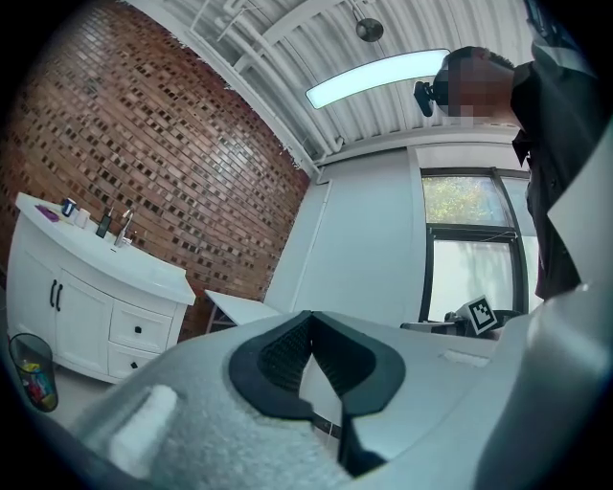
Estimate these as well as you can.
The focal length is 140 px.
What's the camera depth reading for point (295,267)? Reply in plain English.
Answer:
Close to 4.7 feet.
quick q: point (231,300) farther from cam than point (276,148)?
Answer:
Nope.
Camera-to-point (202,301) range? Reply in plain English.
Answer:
3.2 feet or so.
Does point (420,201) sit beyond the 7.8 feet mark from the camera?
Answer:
Nope.
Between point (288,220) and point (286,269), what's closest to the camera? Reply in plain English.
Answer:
Point (286,269) is closest.
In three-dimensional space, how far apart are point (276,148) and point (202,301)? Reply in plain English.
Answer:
Close to 5.7 feet.
